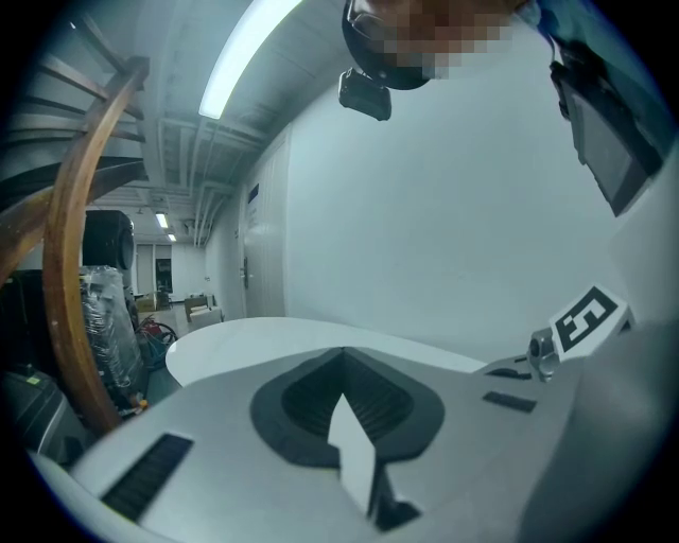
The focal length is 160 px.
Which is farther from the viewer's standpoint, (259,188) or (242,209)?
(242,209)

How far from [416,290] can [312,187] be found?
0.61 meters

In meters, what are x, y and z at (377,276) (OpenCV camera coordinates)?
(0.129, 0.018, 0.550)

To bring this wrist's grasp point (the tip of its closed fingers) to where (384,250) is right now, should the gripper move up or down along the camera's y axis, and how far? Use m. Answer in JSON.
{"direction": "up", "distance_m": 0.121}

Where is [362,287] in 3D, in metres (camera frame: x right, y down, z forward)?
(0.083, 0.064, 0.596)

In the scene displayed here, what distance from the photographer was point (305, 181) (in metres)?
0.71

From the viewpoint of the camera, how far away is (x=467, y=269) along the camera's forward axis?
0.37 m

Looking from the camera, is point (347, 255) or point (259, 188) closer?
point (347, 255)

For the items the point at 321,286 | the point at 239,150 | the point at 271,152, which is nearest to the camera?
the point at 321,286

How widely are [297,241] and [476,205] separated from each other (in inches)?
29.32

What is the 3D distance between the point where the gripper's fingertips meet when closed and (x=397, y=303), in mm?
450

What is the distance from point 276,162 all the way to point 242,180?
66.3 centimetres

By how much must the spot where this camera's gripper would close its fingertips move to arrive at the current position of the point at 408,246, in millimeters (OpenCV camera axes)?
(204, -129, 358)

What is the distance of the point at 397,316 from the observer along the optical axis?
1.706 ft

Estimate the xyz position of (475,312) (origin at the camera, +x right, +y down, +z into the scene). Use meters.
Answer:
(0.379, 0.116, 0.362)

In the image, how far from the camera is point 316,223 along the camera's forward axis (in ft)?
2.28

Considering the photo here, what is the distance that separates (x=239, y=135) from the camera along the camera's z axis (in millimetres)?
975

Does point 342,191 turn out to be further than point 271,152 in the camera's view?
No

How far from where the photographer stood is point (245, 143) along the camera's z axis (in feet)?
3.63

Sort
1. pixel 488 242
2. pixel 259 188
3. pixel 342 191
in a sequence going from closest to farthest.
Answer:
pixel 488 242
pixel 342 191
pixel 259 188

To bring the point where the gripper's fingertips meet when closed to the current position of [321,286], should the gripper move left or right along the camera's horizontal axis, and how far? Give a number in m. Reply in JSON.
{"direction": "left", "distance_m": 0.092}

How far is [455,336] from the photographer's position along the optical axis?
1.310 ft

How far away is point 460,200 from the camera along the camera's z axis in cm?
35.5

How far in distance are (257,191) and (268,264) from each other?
1.871 feet

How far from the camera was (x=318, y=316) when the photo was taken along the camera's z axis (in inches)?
30.07

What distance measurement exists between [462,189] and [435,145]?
0.514ft

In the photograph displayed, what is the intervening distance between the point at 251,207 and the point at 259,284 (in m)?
0.61
